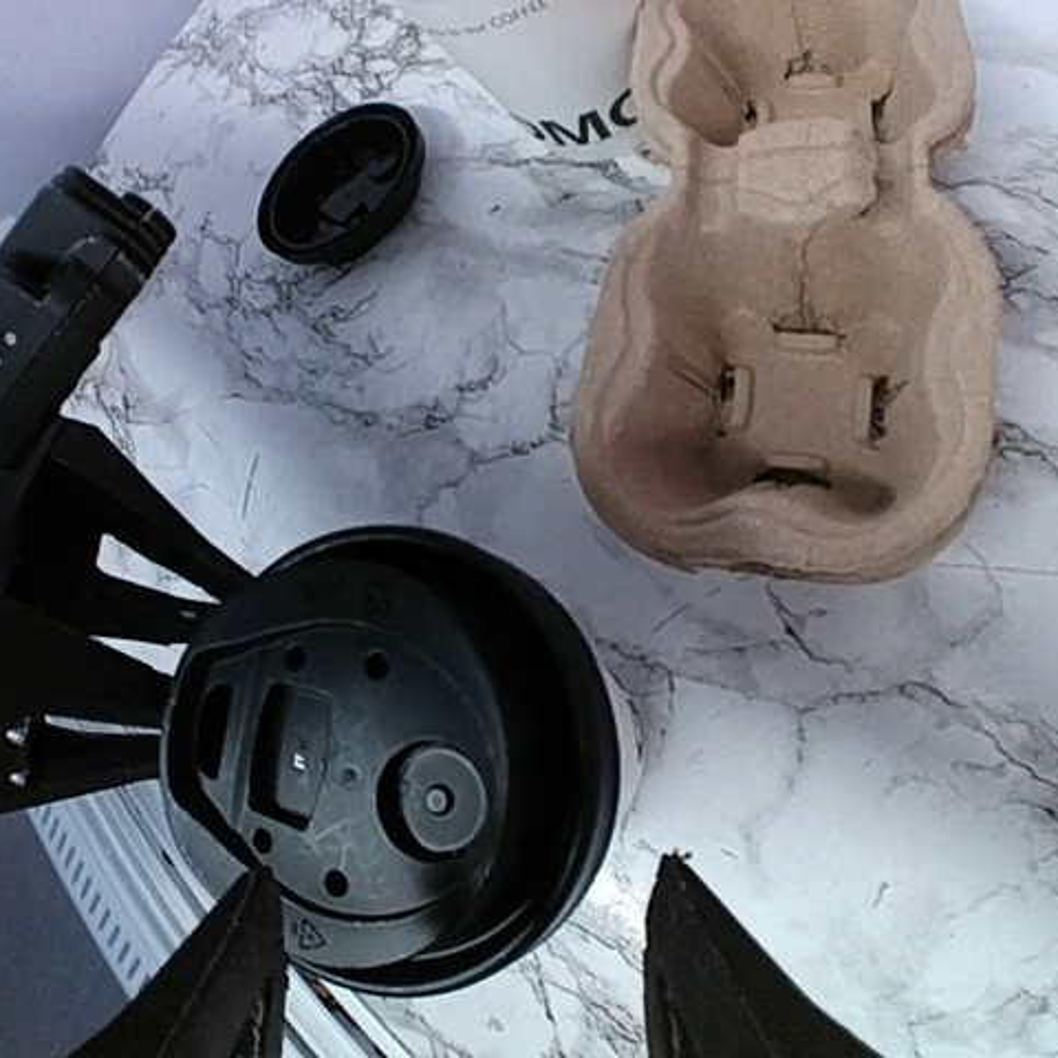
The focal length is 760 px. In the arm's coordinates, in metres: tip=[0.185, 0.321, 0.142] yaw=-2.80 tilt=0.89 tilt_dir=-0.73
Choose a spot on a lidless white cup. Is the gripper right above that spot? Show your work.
Lidless white cup: pixel (549, 56)
Where the gripper would land: (519, 888)
Error right in the image ≈ -0.001 m
Error up in the image ≈ 0.227 m
Image right, in the arm's axes = (cos(yaw), sin(yaw)) = (cos(-2.80), sin(-2.80)) = (-0.942, -0.335)
Image up, in the arm's axes = (-sin(yaw), cos(yaw)) = (0.335, -0.942)
Move = error right * image right + error up * image up = -0.001 * (-0.942, -0.335) + 0.227 * (0.335, -0.942) = (0.077, -0.213) m
Goal = tip + move = (0.185, 0.321) + (0.077, -0.213) = (0.262, 0.108) m
Distance to move = sqrt(0.077^2 + (-0.213)^2) = 0.226 m
Lined up (within 0.02 m)? 0.226 >= 0.02, so no
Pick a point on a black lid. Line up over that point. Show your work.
Black lid: pixel (344, 186)
Where the gripper would land: (519, 888)
Error right in the image ≈ -0.135 m
Error up in the image ≈ 0.279 m
Image right, in the arm's axes = (cos(yaw), sin(yaw)) = (cos(-2.80), sin(-2.80)) = (-0.942, -0.335)
Image up, in the arm's axes = (-sin(yaw), cos(yaw)) = (0.335, -0.942)
Move = error right * image right + error up * image up = -0.135 * (-0.942, -0.335) + 0.279 * (0.335, -0.942) = (0.221, -0.218) m
Goal = tip + move = (0.185, 0.321) + (0.221, -0.218) = (0.406, 0.103) m
Distance to move = sqrt(0.221^2 + (-0.218)^2) = 0.310 m
Lined up already (within 0.02 m)? 0.310 >= 0.02, so no
